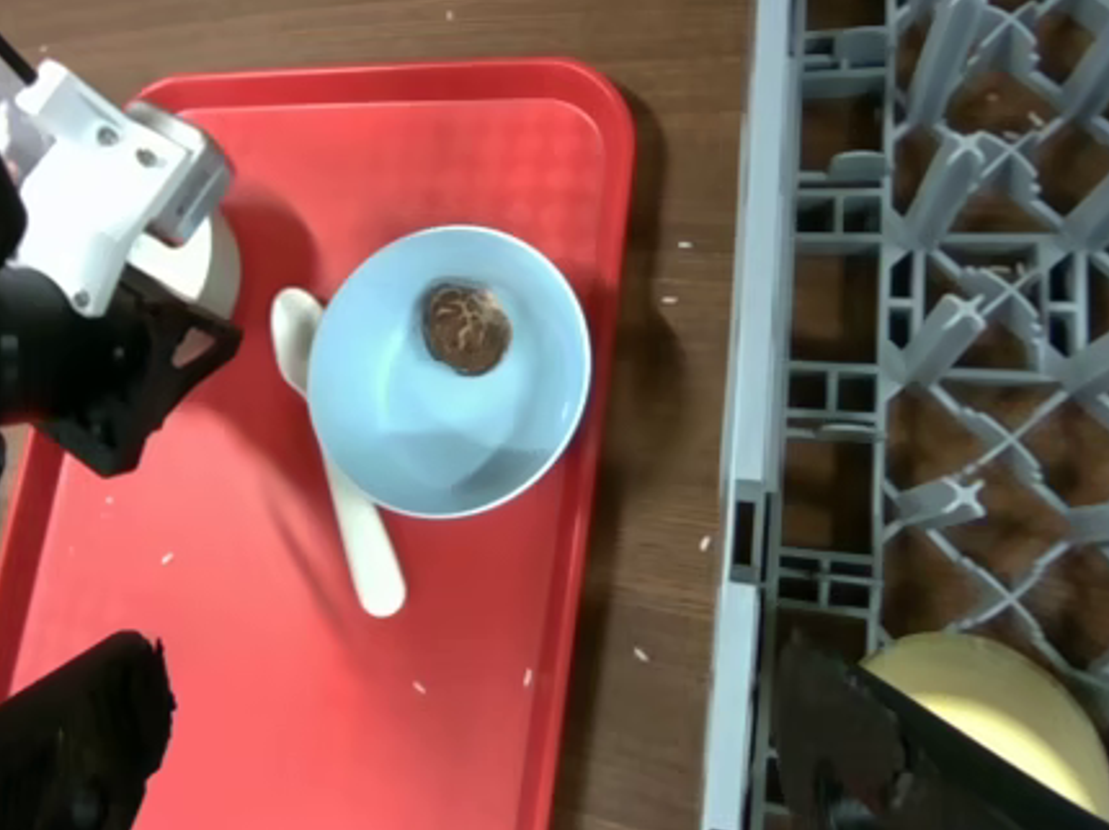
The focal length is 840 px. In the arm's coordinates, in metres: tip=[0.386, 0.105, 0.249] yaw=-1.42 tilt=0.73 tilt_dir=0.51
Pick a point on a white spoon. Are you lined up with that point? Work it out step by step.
White spoon: at (297, 310)
Where the gripper would land if lowered vertically: (655, 607)
Gap right in the image: about -0.162 m
Gap up in the image: about 0.135 m
Image right, in the arm's axes = (cos(yaw), sin(yaw)) = (cos(-1.42), sin(-1.42)) = (0.150, -0.989)
Image up, in the arm's axes = (-sin(yaw), cos(yaw)) = (0.989, 0.150)
Move = gap right * image right + gap up * image up = -0.162 * (0.150, -0.989) + 0.135 * (0.989, 0.150) = (0.109, 0.180) m
Goal = tip + move = (0.386, 0.105) + (0.109, 0.180) = (0.495, 0.285) m
Length of the move = sqrt(0.109^2 + 0.180^2) = 0.210 m
Lined up (within 0.02 m)? 0.210 >= 0.02, so no
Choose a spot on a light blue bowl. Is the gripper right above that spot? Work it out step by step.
Light blue bowl: at (439, 436)
Where the gripper would land if lowered vertically: (655, 607)
Gap right in the image: about -0.090 m
Gap up in the image: about 0.072 m
Image right, in the arm's axes = (cos(yaw), sin(yaw)) = (cos(-1.42), sin(-1.42)) = (0.150, -0.989)
Image up, in the arm's axes = (-sin(yaw), cos(yaw)) = (0.989, 0.150)
Move = gap right * image right + gap up * image up = -0.090 * (0.150, -0.989) + 0.072 * (0.989, 0.150) = (0.058, 0.100) m
Goal = tip + move = (0.386, 0.105) + (0.058, 0.100) = (0.444, 0.205) m
Length of the move = sqrt(0.058^2 + 0.100^2) = 0.116 m
Lined up (within 0.02 m)? 0.116 >= 0.02, so no
